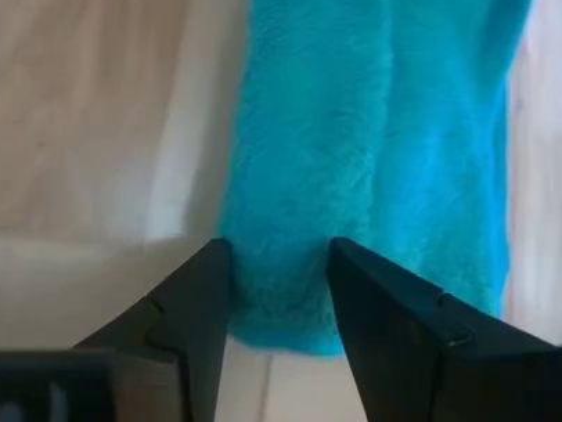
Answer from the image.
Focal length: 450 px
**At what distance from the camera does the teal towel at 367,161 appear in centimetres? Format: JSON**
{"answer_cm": 13.5}

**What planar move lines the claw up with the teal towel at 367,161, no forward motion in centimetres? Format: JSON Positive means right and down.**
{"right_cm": 3.0, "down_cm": -1.2}

